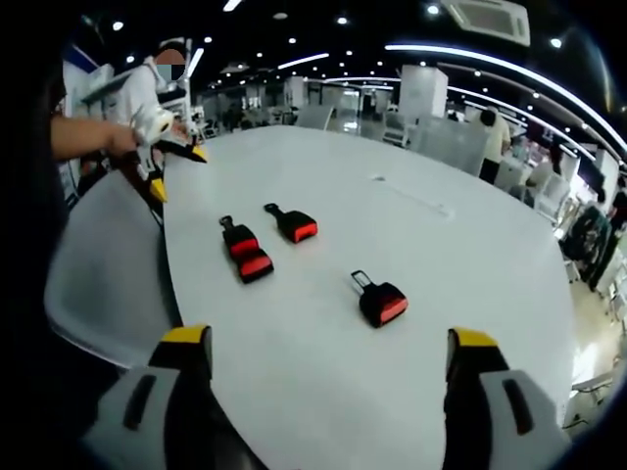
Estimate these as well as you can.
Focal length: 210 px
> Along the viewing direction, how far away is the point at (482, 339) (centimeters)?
~6.9 cm
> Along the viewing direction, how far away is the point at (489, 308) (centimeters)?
~24.1 cm
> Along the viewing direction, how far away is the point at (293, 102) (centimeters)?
~542.4 cm
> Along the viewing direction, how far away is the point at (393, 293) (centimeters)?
~24.1 cm
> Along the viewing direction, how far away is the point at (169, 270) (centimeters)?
~29.5 cm
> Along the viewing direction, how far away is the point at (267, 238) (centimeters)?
~37.2 cm
